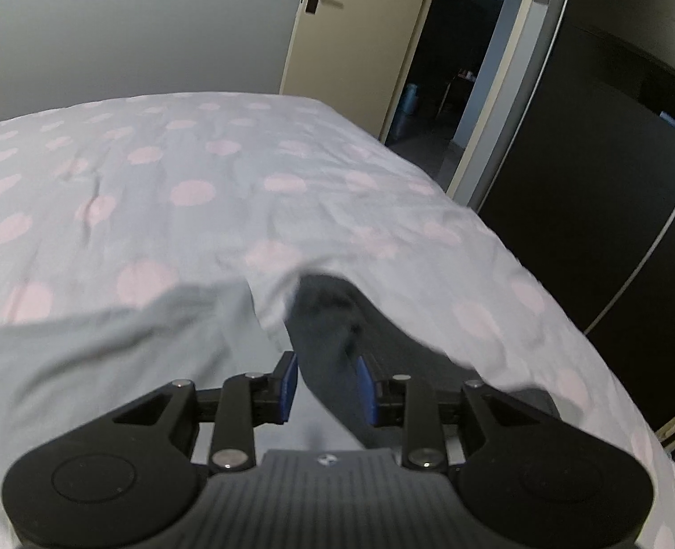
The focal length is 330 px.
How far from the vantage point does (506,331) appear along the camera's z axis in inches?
15.91

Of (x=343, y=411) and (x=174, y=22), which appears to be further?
(x=174, y=22)

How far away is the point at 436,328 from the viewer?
0.374m

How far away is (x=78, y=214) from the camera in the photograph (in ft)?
1.150

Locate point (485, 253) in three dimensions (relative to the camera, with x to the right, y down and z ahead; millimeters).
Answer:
(254, -37, 538)

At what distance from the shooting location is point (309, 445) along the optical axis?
0.736 feet

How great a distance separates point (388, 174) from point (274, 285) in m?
0.409

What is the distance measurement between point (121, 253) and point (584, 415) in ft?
1.999

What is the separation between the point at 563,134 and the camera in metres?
1.127

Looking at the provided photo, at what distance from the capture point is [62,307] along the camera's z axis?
0.251 m

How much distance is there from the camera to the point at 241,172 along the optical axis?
522 mm

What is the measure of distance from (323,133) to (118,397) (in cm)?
72.9

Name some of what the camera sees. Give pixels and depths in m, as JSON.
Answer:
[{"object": "dotted bedsheet", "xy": [157, 182], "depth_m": 0.445}]

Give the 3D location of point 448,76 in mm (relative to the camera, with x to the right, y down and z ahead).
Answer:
(1209, -2148, 3034)

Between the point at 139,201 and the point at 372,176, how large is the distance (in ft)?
1.380

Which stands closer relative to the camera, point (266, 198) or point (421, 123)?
point (266, 198)

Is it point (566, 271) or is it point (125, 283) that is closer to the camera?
point (125, 283)

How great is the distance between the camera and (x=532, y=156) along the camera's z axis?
128.9 cm
